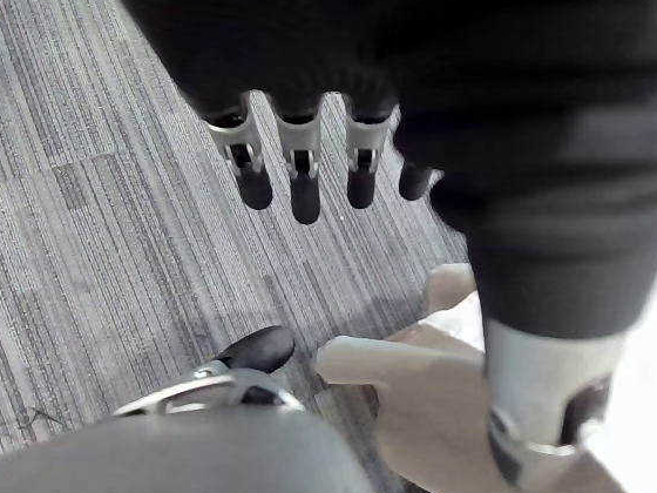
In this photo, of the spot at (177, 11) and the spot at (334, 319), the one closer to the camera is the spot at (177, 11).
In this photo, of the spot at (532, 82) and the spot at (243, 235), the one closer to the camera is the spot at (532, 82).
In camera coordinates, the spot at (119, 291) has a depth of 20.8 inches.
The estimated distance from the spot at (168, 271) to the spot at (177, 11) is 21.1 inches.
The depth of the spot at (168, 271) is 21.6 inches.
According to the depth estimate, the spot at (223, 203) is 23.2 inches from the camera.
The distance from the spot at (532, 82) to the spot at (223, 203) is 22.8 inches.
